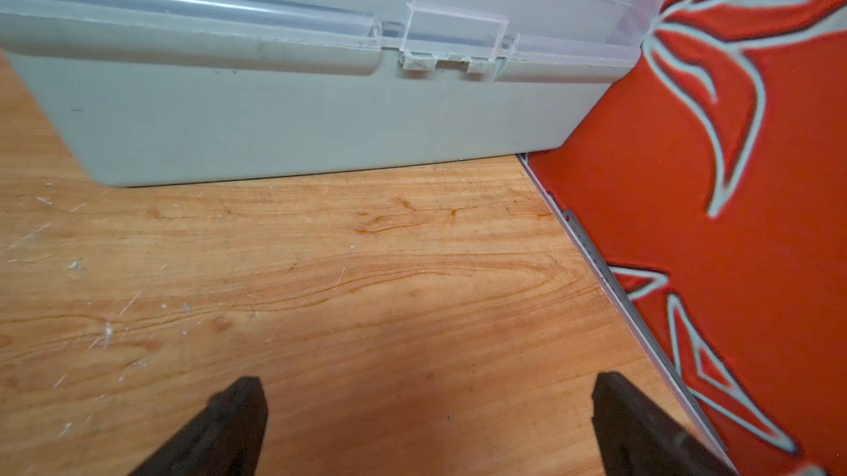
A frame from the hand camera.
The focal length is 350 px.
left or right to line up w/ the grey lidded plastic box at [319, 118]? -> left
how about the grey lidded plastic box at [319, 118], up or down from the gripper axis in the gripper cam? -> up
How much farther forward along the gripper's pointing direction is the grey lidded plastic box at [319, 118] than the fingertips? Use centimeters. -> 15.9
